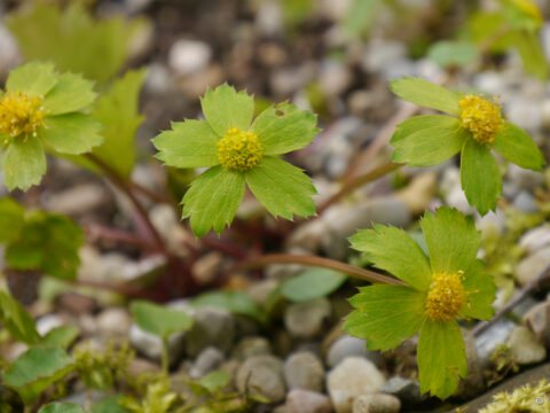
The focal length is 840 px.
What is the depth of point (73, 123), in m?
0.193
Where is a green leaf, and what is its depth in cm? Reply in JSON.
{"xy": [120, 122], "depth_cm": 22.1}
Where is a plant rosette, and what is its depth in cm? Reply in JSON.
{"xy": [425, 294], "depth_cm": 17.7}
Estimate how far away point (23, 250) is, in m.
0.223
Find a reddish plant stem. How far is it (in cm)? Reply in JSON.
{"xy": [320, 264], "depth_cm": 19.4}
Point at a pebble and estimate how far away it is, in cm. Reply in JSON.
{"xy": [350, 350], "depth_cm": 21.1}
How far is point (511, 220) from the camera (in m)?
0.230
